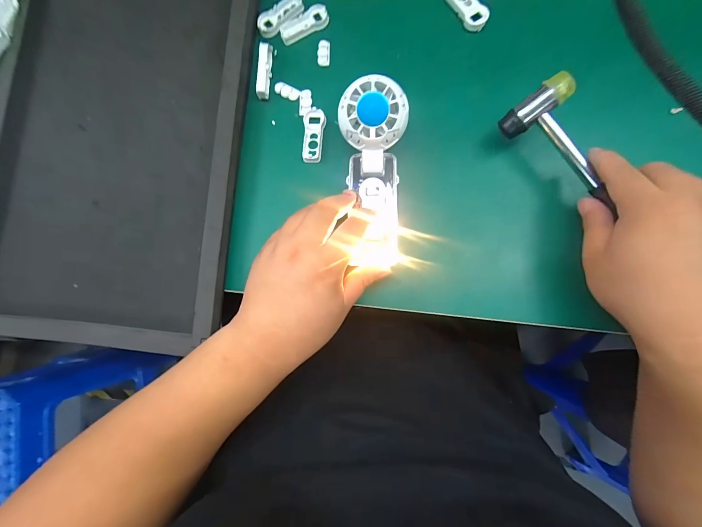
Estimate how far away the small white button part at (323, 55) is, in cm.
34.9
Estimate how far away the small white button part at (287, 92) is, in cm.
34.8
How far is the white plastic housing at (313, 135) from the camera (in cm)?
33.5
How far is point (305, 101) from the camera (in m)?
0.340
